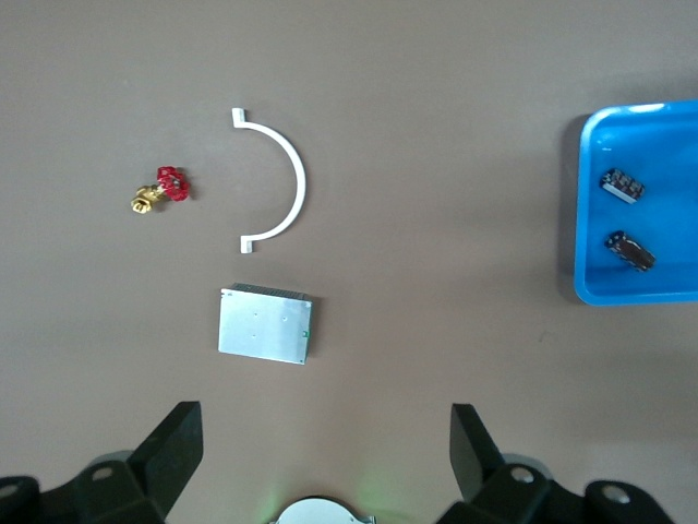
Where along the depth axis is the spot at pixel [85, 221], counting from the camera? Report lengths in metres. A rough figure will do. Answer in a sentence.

The distance from the camera to the spot at pixel [85, 221] is 0.63 metres.

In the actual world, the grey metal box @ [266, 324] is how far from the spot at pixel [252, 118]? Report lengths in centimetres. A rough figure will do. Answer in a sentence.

The Euclidean distance from the grey metal box @ [266, 324] to the spot at pixel [252, 118] measures 29 centimetres.

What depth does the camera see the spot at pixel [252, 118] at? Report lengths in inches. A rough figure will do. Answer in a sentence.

From the lens, the spot at pixel [252, 118] is about 23 inches away.

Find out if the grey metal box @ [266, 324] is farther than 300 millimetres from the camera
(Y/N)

Y

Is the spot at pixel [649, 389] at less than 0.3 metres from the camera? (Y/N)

N

